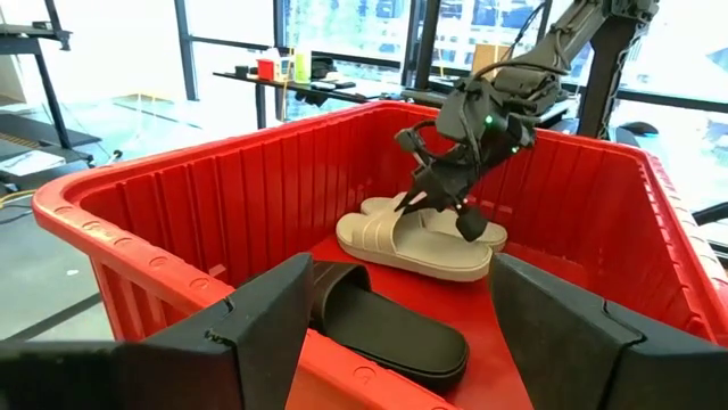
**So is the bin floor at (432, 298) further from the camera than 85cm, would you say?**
No.

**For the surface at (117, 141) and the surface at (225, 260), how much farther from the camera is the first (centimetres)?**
Approximately 294.3cm.

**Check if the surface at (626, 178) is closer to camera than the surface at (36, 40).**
Yes.

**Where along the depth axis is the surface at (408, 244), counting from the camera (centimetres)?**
Approximately 54.8cm.

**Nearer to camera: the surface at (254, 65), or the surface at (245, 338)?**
The surface at (245, 338).

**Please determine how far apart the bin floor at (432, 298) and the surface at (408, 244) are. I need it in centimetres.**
Approximately 9.6cm.

